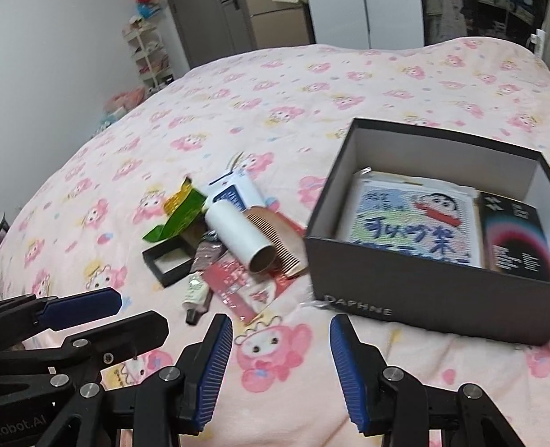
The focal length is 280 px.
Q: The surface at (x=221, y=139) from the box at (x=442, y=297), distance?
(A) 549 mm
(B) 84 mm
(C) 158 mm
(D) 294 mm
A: A
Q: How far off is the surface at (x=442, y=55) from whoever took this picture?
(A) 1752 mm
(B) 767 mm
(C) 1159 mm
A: B
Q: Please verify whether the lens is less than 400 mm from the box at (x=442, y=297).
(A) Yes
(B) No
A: A
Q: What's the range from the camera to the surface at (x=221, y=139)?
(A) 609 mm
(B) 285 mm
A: A
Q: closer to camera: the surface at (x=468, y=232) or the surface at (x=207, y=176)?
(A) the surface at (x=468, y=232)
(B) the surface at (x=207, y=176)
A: A
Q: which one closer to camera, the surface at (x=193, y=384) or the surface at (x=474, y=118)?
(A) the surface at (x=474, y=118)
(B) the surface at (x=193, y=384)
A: B
